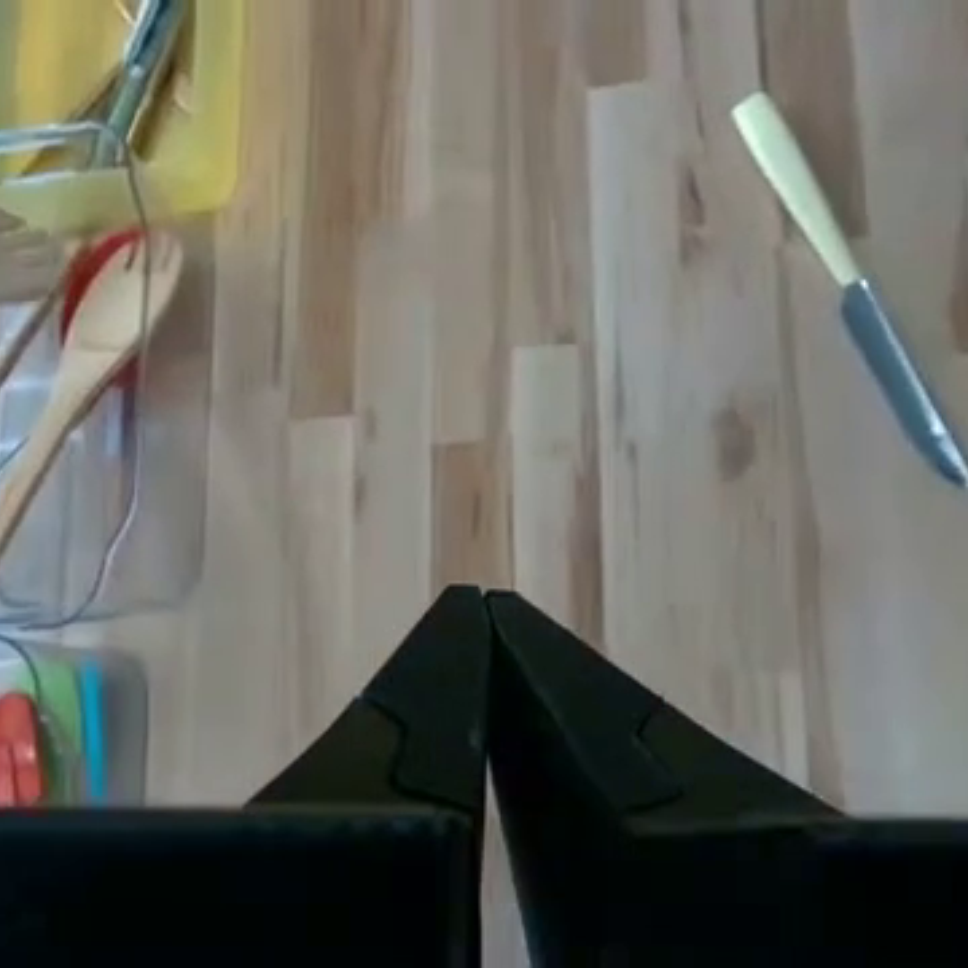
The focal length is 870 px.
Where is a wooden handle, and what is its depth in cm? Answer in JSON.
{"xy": [764, 133], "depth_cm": 43.7}
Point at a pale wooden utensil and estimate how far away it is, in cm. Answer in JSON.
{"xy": [103, 340], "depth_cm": 47.7}
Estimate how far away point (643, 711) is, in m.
0.07
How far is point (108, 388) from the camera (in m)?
0.53
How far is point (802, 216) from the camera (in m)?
0.43
